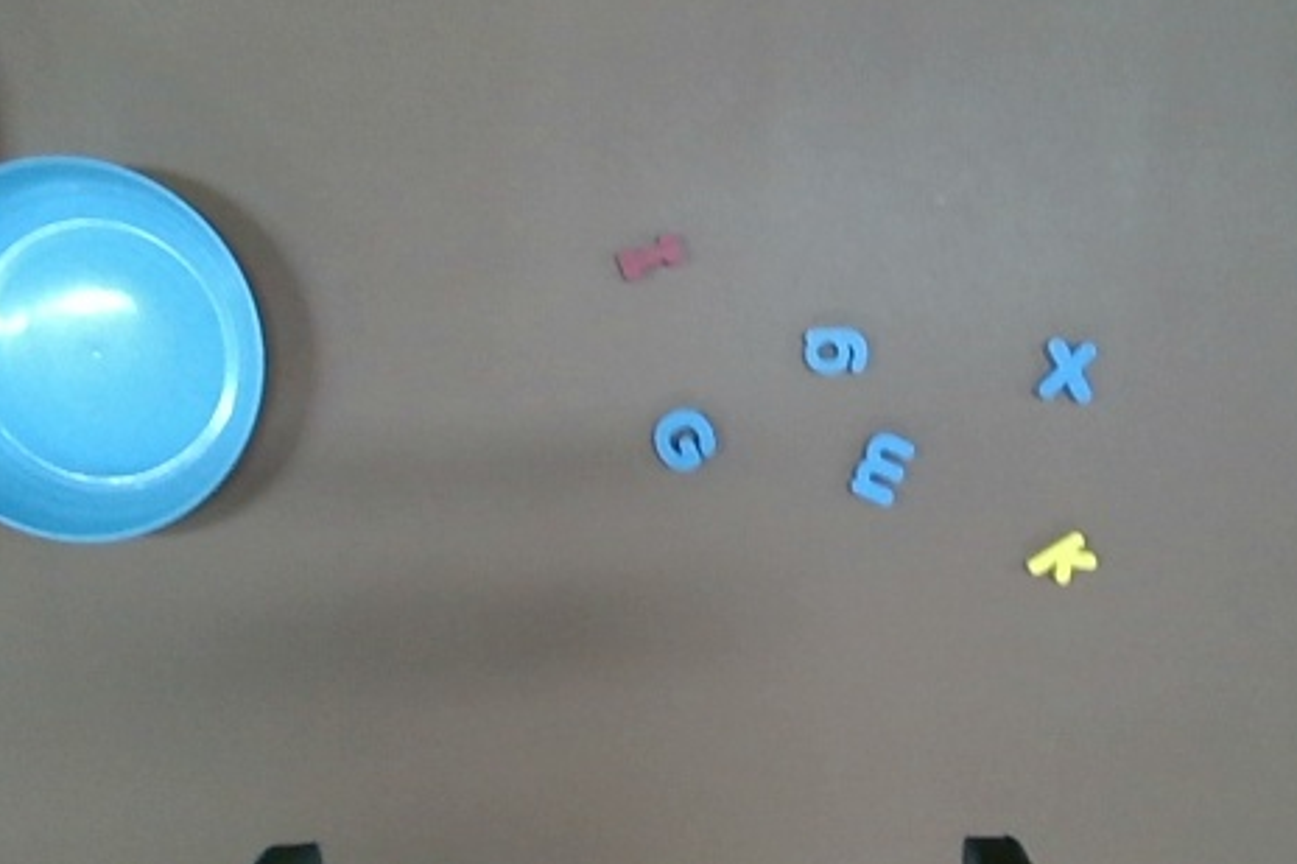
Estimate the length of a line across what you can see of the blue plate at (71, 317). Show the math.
True size ≈ 19.8 cm
Edges: (74, 157), (74, 541)
Size in the image = 541 - 157 = 384 px
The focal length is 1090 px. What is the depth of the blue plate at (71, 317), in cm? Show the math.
Distance = focal length × true size / size in the image = 1090 × 19.8 / 384 = 56.2 cm
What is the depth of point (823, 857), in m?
0.614
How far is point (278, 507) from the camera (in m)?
0.589
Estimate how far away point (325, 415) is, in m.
0.582
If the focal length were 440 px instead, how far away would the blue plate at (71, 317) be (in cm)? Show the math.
Distance = focal length × true size / size in the image = 440 × 19.8 / 384 = 22.7 cm
